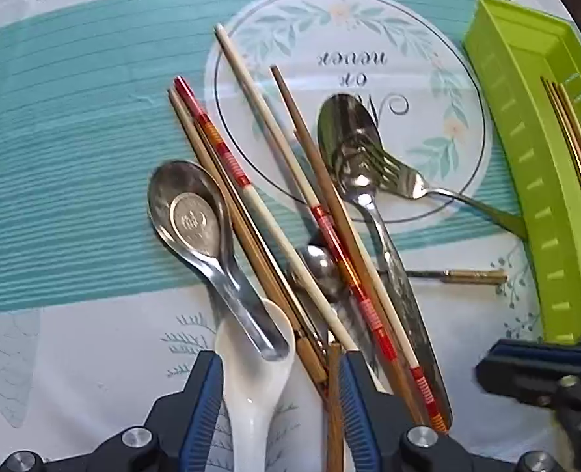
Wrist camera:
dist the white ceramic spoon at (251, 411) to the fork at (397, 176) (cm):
16
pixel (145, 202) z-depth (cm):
21
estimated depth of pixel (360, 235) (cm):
23
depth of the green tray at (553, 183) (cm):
21
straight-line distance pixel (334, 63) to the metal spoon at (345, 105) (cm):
6
